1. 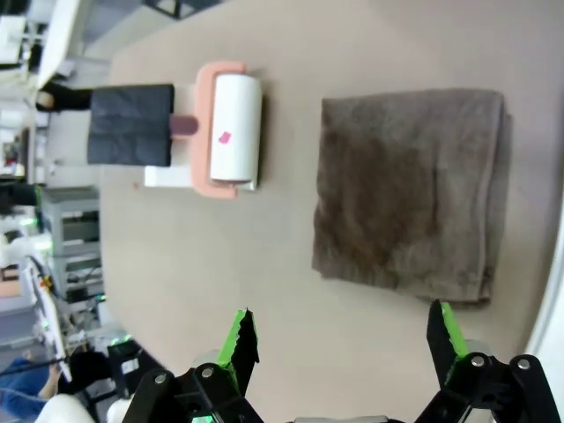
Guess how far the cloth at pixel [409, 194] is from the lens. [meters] 0.231
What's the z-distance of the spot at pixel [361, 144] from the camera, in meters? 0.253
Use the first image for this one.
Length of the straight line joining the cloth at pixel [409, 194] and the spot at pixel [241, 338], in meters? 0.178
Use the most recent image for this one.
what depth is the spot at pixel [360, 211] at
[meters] 0.258
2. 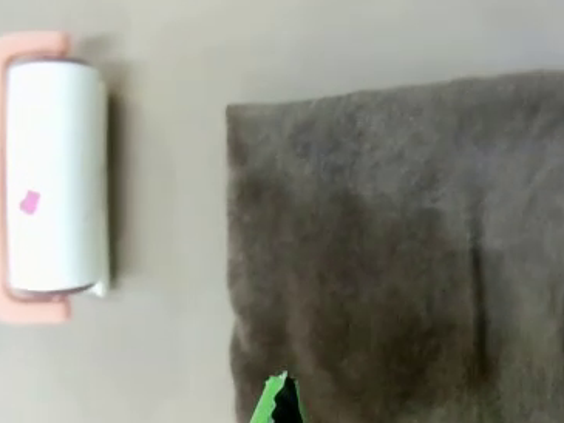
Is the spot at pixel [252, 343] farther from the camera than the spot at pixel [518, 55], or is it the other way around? spot at pixel [252, 343]
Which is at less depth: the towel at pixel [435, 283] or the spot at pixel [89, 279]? towel at pixel [435, 283]
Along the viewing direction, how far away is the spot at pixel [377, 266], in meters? 0.204
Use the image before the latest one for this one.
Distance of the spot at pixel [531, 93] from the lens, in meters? 0.170
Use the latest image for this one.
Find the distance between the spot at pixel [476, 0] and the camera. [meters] 0.192
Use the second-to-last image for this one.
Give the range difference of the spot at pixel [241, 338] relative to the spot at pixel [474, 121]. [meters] -0.081
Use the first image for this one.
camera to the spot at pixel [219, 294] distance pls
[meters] 0.399
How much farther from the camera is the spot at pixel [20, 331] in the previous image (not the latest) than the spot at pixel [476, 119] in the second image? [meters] 3.155
